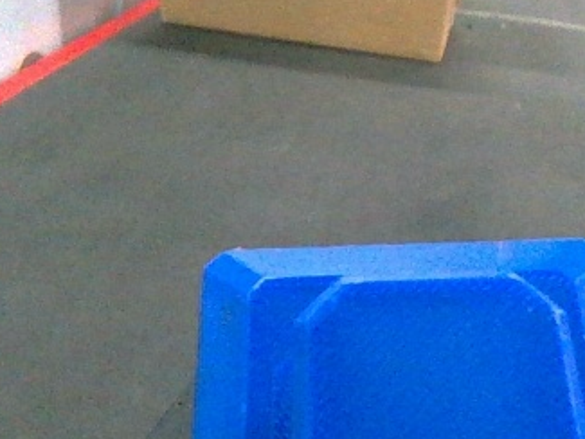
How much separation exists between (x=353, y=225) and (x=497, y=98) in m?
0.444

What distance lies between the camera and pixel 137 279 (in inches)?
23.43

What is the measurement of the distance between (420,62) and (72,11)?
0.537 metres

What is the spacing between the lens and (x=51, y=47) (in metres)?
1.088

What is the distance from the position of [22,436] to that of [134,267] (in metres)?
0.190

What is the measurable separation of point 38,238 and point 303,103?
16.64 inches

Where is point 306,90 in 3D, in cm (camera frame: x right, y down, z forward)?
(2.1, -17.5, 99.4)

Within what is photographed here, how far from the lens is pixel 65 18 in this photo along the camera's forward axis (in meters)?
1.117

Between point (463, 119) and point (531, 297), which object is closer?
point (531, 297)

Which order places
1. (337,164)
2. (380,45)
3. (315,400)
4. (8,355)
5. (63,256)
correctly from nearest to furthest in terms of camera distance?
(315,400) < (8,355) < (63,256) < (337,164) < (380,45)

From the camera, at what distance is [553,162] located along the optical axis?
83.6cm

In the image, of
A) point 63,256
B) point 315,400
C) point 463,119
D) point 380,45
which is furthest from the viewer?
point 380,45

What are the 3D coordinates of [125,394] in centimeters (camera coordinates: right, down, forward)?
(-10.8, 11.5, 48.0)

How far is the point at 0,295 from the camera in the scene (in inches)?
22.41

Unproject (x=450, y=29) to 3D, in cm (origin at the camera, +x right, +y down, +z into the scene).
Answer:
(26.8, -32.1, 121.8)

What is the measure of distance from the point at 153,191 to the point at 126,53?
437mm

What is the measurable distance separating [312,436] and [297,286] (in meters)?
0.014

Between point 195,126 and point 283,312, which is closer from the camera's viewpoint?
point 283,312

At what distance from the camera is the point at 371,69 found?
1087 millimetres

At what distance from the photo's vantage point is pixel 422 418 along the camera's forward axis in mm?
66

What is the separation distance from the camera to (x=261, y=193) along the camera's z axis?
73.1 centimetres

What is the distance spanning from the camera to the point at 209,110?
3.008 ft

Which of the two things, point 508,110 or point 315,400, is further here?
point 508,110
